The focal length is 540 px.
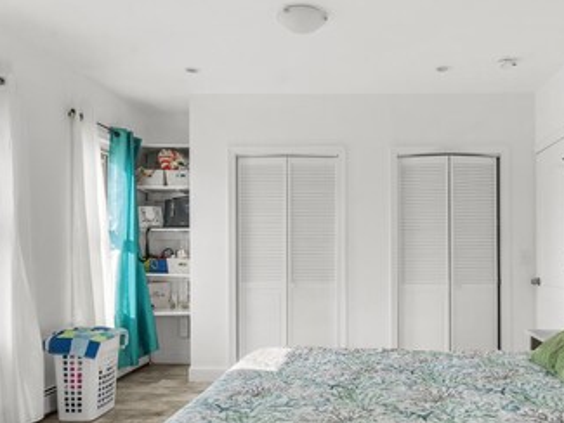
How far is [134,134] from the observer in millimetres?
5457

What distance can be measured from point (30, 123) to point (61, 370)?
1.69 metres

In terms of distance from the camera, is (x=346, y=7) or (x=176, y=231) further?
(x=176, y=231)

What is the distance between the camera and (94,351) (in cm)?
384

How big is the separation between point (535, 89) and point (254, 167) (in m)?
2.51

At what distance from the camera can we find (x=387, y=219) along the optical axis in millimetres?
4547

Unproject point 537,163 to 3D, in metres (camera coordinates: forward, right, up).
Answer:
(4.31, 2.17, 0.41)

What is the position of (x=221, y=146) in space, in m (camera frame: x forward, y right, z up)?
(4.84, -0.50, 0.56)

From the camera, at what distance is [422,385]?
76.0 inches

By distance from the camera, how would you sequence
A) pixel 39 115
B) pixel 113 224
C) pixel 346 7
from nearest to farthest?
pixel 346 7, pixel 39 115, pixel 113 224

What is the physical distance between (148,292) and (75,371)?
1399 millimetres

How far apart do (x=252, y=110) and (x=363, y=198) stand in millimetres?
1238

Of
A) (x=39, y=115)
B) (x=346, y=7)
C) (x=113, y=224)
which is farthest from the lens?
(x=113, y=224)

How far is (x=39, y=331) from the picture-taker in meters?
3.73

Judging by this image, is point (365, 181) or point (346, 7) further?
point (365, 181)

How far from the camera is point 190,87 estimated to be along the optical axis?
15.7 feet

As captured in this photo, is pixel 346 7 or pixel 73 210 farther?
pixel 73 210

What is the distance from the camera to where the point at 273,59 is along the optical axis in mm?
4016

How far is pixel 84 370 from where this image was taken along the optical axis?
12.6 feet

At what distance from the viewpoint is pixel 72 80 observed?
4458mm

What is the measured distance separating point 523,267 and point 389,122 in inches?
67.4

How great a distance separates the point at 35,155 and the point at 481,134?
3.43m

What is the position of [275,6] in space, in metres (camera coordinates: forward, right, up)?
(3.14, -0.02, 1.16)
